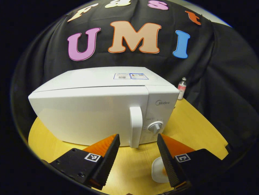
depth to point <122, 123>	0.18 m.
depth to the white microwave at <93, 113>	0.16 m.
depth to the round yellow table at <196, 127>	0.31 m.
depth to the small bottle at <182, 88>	0.48 m.
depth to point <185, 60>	0.50 m.
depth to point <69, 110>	0.15 m.
